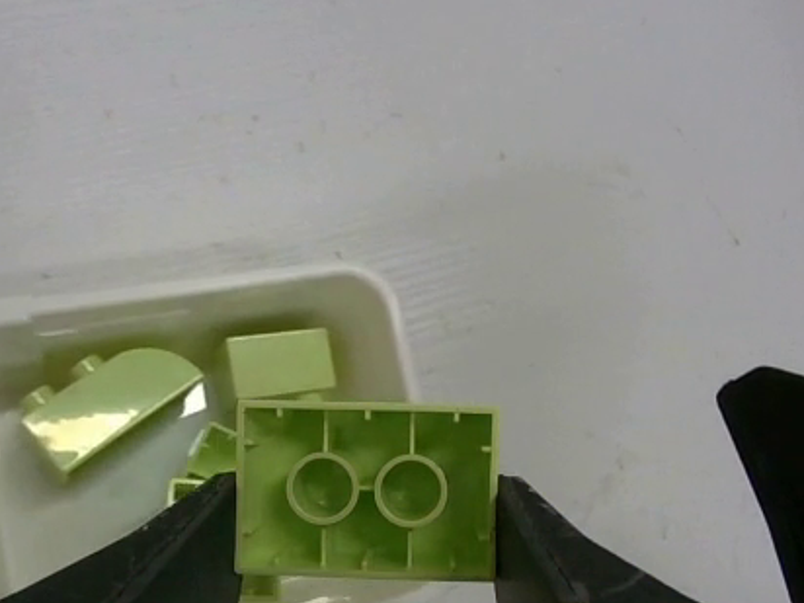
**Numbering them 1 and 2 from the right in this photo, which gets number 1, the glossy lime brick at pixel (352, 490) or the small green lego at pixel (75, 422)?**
The glossy lime brick

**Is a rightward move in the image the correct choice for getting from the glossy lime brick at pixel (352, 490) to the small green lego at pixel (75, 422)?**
No

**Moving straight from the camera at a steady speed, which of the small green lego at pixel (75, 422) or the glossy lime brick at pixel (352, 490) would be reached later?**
The small green lego

